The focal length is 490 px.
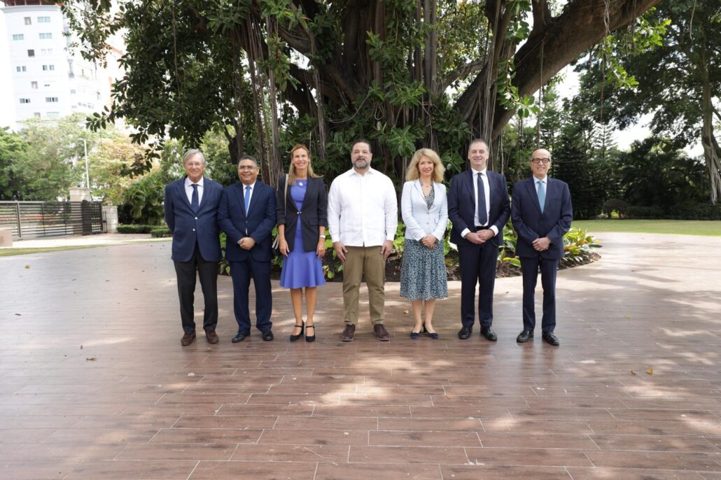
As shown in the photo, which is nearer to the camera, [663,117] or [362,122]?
[362,122]

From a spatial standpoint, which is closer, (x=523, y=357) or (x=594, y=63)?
(x=523, y=357)

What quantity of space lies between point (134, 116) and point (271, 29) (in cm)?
352

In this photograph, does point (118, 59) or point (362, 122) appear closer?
point (362, 122)

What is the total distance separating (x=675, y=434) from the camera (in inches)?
97.3

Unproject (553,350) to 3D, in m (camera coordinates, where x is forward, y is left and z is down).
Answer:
(3.91, -1.53, 0.88)

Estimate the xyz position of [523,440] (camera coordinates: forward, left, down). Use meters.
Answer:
(2.44, -0.81, 0.99)

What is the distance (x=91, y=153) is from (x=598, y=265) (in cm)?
4494

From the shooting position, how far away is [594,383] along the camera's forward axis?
3188 millimetres

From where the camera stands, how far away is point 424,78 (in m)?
7.40

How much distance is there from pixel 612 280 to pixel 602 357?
12.5ft

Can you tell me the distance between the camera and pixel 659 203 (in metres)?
25.6

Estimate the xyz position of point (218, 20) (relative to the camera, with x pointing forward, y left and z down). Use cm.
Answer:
(653, 189, -291)

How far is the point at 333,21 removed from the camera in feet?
23.3

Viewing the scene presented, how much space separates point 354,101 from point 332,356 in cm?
468

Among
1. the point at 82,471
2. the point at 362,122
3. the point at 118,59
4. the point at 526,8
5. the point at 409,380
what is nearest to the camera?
the point at 82,471

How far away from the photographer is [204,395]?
3059 mm

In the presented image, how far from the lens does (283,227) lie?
416cm

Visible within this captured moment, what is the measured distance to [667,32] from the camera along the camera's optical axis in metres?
21.6

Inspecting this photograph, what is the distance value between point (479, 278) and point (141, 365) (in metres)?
2.86

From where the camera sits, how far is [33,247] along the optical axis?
16.3 m

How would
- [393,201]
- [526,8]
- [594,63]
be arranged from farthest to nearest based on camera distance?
[594,63], [526,8], [393,201]

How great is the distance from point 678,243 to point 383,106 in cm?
901
